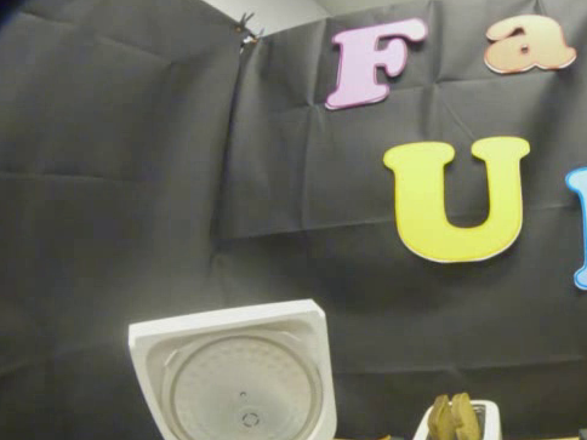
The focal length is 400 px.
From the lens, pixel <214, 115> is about 119.3 cm away.
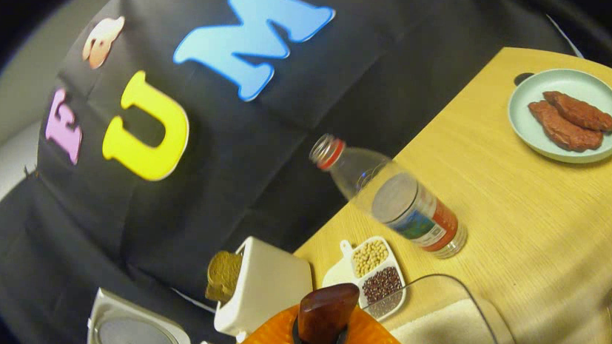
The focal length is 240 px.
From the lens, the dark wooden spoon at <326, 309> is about 8.2 cm away.
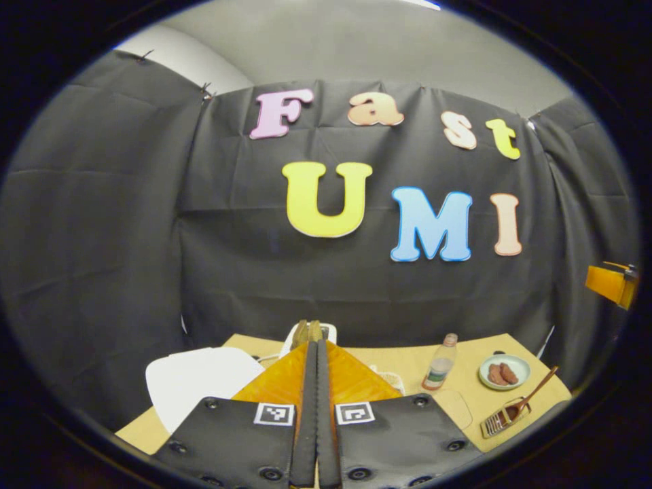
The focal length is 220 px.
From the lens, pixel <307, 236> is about 83.3 cm away.
